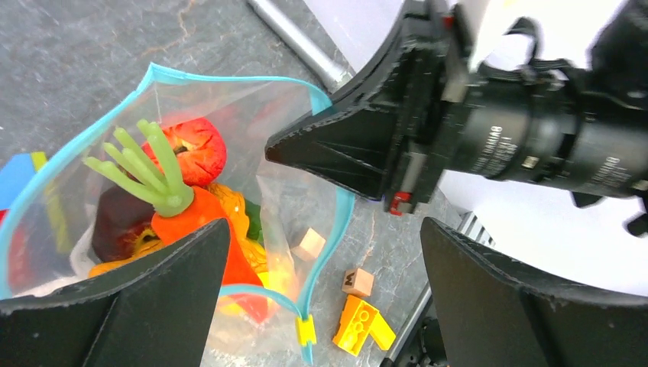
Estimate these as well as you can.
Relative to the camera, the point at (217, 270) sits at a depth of 13.1 cm.
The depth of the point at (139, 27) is 42.8 cm.
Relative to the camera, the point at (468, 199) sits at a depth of 70.0 cm.
